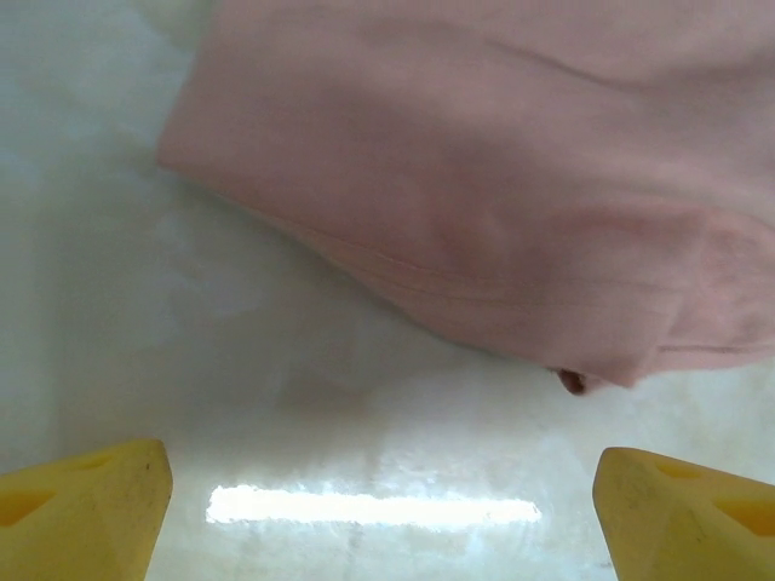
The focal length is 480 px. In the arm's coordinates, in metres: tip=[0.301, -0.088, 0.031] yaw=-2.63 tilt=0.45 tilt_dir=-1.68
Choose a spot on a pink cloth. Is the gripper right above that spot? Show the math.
Pink cloth: pixel (539, 176)
Where the gripper would land: (361, 433)
Gap right in the picture ≈ 0.041 m
Gap up in the picture ≈ 0.061 m
Picture right, in the arm's axes = (cos(yaw), sin(yaw)) = (cos(-2.63), sin(-2.63)) = (-0.872, -0.490)
Picture up, in the arm's axes = (-sin(yaw), cos(yaw)) = (0.490, -0.872)
Move = gap right · picture right + gap up · picture up = 0.041 · (-0.872, -0.490) + 0.061 · (0.490, -0.872) = (-0.006, -0.073) m
Target = tip + move = (0.301, -0.088) + (-0.006, -0.073) = (0.295, -0.161) m
Distance to move = √((-0.006)² + (-0.073)²) = 0.073 m
Lined up (within 0.02 m)? 0.073 ≥ 0.02, so no
